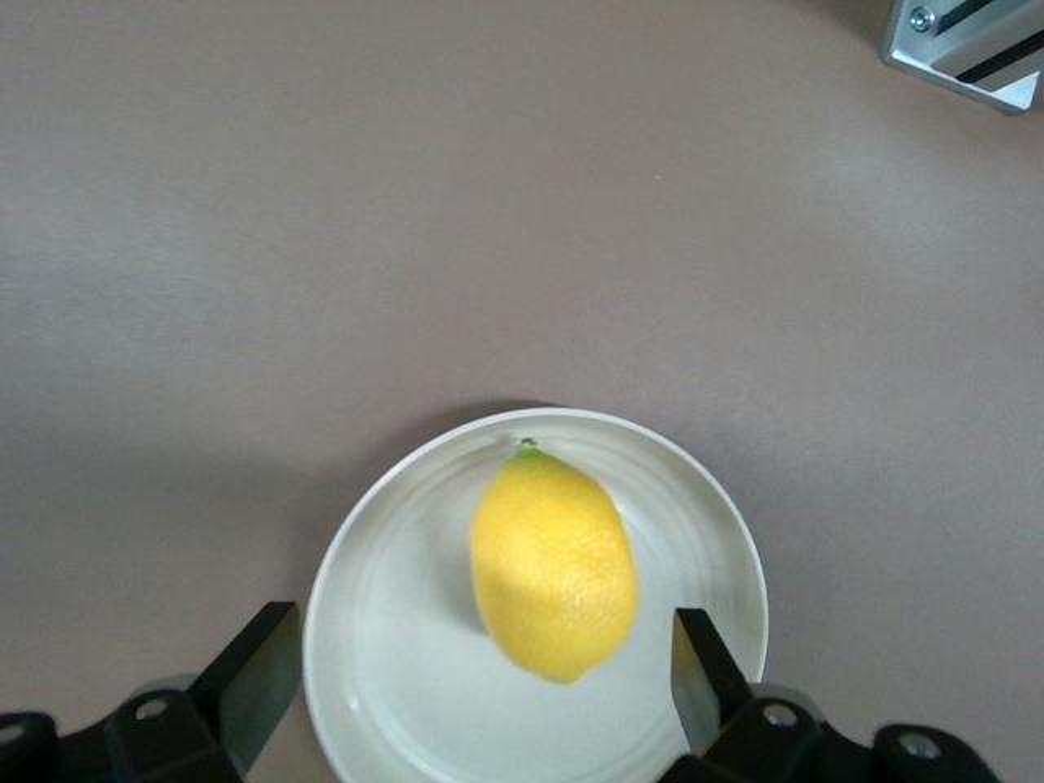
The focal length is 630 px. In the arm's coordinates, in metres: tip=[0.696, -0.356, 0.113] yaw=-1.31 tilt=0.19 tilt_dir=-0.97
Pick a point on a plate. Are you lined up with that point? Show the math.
Plate: at (415, 697)
Going straight down, the gripper lands at: (465, 558)
Error right in the picture ≈ -0.020 m
Error up in the picture ≈ -0.068 m
Picture right, in the arm's axes = (cos(yaw), sin(yaw)) = (cos(-1.31), sin(-1.31)) = (0.258, -0.966)
Picture up, in the arm's axes = (-sin(yaw), cos(yaw)) = (0.966, 0.258)
Move = error right × picture right + error up × picture up = -0.020 × (0.258, -0.966) + (-0.068) × (0.966, 0.258) = (-0.071, 0.002) m
Goal = tip + move = (0.696, -0.356) + (-0.071, 0.002) = (0.625, -0.354) m
Distance to move = √((-0.071)² + 0.002²) = 0.071 m
Lined up (within 0.02 m)? 0.071 ≥ 0.02, so no
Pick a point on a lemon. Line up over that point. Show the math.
Lemon: at (552, 566)
Going straight down, the gripper lands at: (465, 558)
Error right in the picture ≈ 0.028 m
Error up in the picture ≈ 0.002 m
Picture right, in the arm's axes = (cos(yaw), sin(yaw)) = (cos(-1.31), sin(-1.31)) = (0.258, -0.966)
Picture up, in the arm's axes = (-sin(yaw), cos(yaw)) = (0.966, 0.258)
Move = error right × picture right + error up × picture up = 0.028 × (0.258, -0.966) + 0.002 × (0.966, 0.258) = (0.009, -0.027) m
Goal = tip + move = (0.696, -0.356) + (0.009, -0.027) = (0.705, -0.383) m
Distance to move = √(0.009² + (-0.027)²) = 0.028 m
Lined up to begin with (within 0.02 m)? 0.028 ≥ 0.02, so no
